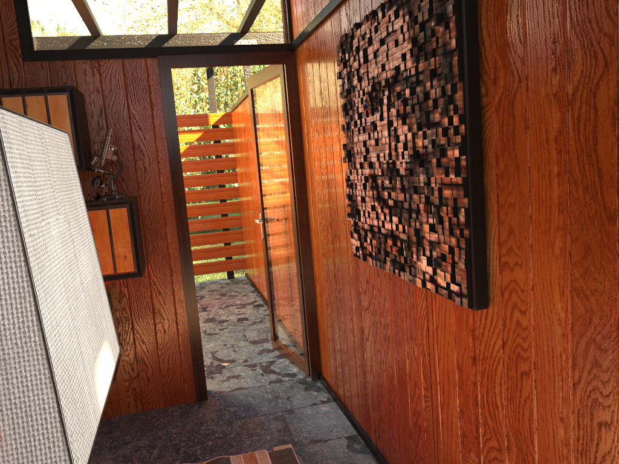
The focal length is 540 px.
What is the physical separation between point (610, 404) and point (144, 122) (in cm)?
251

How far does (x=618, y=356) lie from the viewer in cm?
97

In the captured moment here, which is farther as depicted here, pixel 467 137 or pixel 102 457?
pixel 102 457

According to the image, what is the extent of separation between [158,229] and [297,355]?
4.02 feet

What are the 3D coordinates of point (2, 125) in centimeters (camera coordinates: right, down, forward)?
(-21, -7, 37)

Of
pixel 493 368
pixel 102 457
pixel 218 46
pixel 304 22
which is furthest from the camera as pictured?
pixel 218 46

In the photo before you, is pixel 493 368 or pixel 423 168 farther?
pixel 423 168

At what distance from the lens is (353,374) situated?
2.59 meters

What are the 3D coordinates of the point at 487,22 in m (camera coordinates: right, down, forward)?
(0.41, -0.48, 1.24)

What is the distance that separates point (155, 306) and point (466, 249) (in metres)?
2.09

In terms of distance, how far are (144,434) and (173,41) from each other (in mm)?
2061

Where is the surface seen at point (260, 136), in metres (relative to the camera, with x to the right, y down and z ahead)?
(-0.32, -0.64, 3.57)

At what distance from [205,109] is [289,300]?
747 cm

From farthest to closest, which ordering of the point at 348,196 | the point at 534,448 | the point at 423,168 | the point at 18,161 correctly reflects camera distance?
1. the point at 348,196
2. the point at 423,168
3. the point at 534,448
4. the point at 18,161

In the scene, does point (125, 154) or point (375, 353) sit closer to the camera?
point (375, 353)

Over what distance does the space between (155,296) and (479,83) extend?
222 cm

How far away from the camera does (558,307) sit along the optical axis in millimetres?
1112

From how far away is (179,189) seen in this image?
9.59 ft

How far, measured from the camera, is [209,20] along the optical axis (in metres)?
2.90

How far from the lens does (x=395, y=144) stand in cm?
167

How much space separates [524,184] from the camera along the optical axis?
118 cm

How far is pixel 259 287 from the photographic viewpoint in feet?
18.1

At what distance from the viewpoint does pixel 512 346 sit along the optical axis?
128cm
